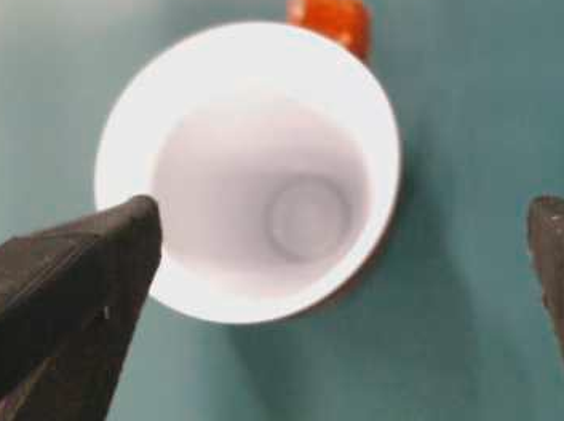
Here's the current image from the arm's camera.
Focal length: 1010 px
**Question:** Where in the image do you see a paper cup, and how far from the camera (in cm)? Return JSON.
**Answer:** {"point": [251, 171], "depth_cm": 32.0}

